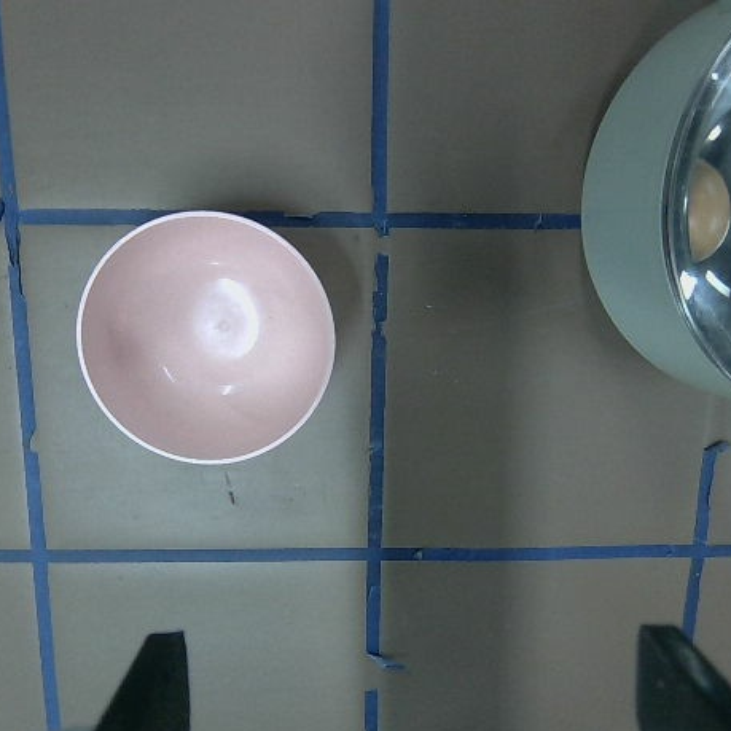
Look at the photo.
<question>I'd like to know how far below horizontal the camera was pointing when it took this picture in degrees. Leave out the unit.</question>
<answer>78</answer>
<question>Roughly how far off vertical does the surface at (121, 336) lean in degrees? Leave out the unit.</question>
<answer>22</answer>
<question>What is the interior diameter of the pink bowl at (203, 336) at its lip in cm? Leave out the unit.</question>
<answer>14.1</answer>
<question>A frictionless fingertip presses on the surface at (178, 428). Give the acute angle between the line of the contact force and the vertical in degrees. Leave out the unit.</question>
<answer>67</answer>
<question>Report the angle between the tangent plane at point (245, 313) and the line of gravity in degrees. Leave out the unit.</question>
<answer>87</answer>
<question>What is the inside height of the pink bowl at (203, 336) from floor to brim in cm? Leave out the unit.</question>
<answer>5.9</answer>
